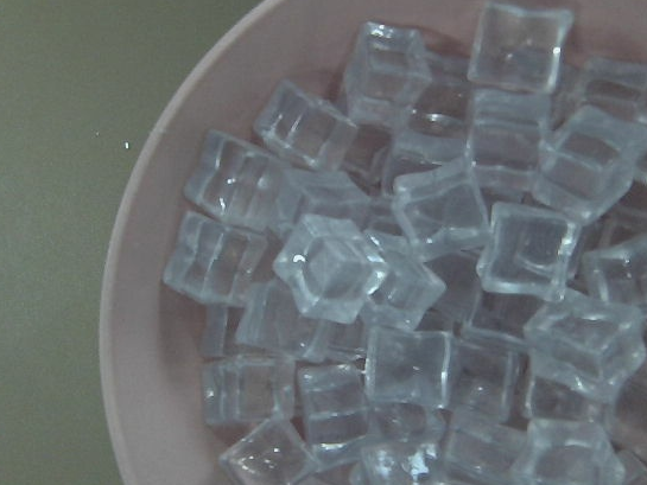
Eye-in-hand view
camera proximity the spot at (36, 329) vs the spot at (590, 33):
The spot at (590, 33).
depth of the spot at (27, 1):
30.1 cm.
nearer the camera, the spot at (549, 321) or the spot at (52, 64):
The spot at (549, 321).
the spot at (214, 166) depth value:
17.4 cm.
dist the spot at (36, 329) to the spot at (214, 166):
16.5 cm.
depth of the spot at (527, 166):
16.8 cm.
